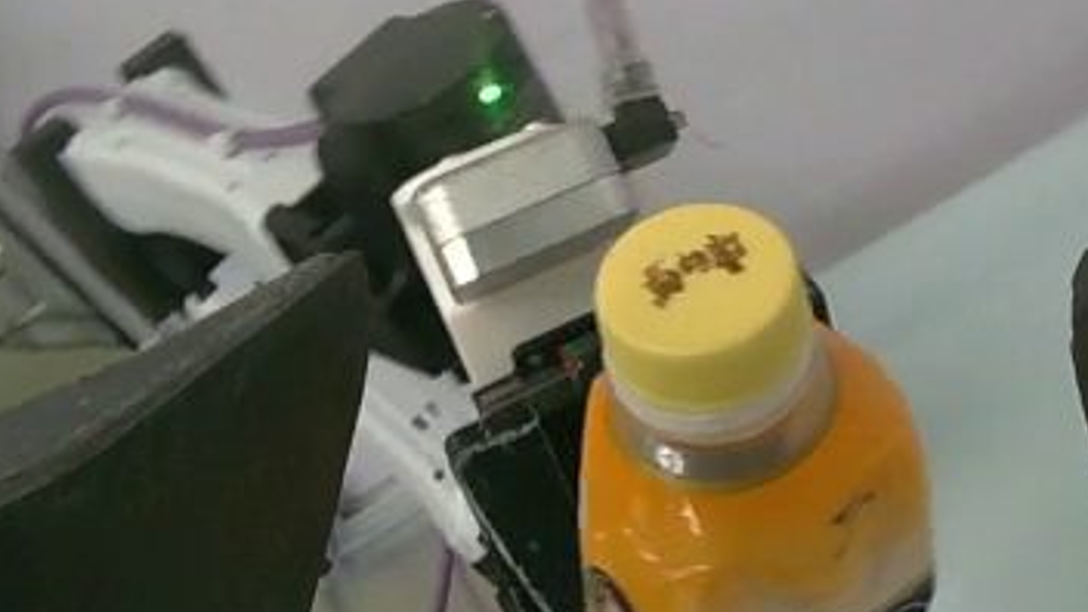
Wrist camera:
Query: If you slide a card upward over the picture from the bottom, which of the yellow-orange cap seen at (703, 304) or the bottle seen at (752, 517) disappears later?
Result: the yellow-orange cap
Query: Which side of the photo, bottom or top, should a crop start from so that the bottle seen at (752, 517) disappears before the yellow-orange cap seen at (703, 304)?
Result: bottom
